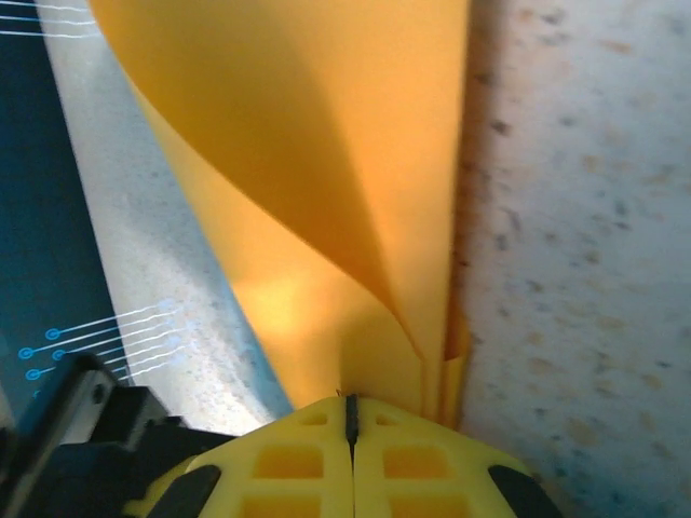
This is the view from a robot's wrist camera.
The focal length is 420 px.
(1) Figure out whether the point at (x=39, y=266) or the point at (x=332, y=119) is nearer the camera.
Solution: The point at (x=332, y=119)
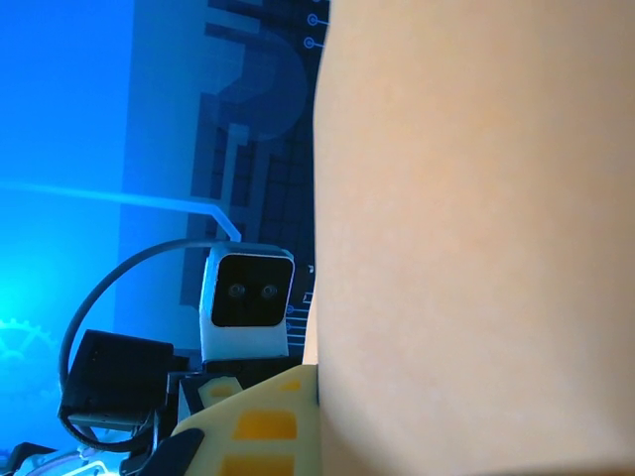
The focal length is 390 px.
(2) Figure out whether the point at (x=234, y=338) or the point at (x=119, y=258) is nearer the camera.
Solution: The point at (x=234, y=338)
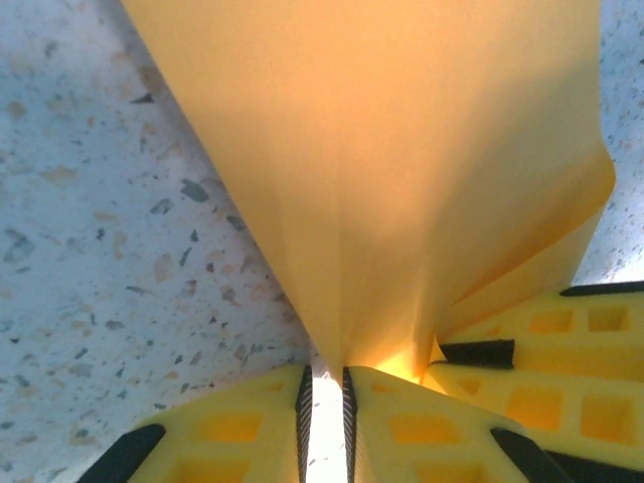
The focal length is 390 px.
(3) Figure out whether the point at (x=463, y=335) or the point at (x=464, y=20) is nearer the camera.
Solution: The point at (x=464, y=20)
